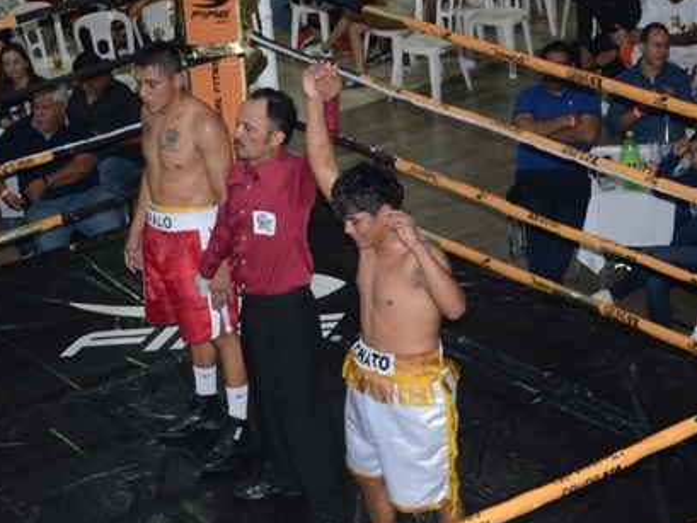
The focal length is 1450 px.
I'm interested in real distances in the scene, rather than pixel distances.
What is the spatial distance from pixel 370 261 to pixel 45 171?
10.5ft

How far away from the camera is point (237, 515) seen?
407cm

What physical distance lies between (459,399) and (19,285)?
1.91 m

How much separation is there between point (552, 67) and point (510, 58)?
20cm

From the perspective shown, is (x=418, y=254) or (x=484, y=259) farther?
(x=484, y=259)

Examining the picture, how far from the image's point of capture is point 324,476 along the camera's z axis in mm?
3939

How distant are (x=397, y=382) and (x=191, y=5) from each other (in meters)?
1.81

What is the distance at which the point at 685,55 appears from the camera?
25.9ft

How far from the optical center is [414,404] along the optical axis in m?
3.54

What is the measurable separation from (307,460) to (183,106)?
1102mm

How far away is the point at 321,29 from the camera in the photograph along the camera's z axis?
34.3ft

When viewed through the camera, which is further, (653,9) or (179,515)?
(653,9)

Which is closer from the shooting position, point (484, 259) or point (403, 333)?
point (403, 333)

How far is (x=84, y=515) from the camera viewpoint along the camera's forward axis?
4.13m

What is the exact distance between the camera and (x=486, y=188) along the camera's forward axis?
298 inches

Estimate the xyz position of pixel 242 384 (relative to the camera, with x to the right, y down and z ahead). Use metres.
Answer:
(-0.32, 0.37, 4.36)

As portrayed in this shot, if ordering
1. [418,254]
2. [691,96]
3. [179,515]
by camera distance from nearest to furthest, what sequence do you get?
[418,254] → [179,515] → [691,96]

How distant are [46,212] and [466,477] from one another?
9.27 ft

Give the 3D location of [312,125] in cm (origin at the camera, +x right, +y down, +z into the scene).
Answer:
(-10, -37, 388)

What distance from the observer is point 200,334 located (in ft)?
14.2

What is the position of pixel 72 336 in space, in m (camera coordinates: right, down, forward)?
(-0.99, 0.27, 5.18)

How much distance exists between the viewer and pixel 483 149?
8.16 metres

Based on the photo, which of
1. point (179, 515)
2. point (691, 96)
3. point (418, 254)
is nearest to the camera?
point (418, 254)
